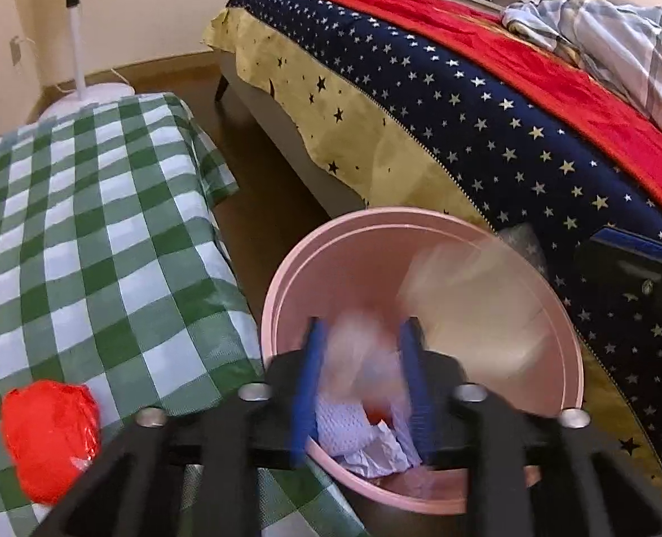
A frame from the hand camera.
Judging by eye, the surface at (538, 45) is 0.56 m from the camera.
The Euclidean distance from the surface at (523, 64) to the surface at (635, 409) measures 0.37 m.
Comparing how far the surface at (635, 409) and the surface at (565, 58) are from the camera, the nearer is the surface at (635, 409).
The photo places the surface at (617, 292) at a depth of 0.20 m.
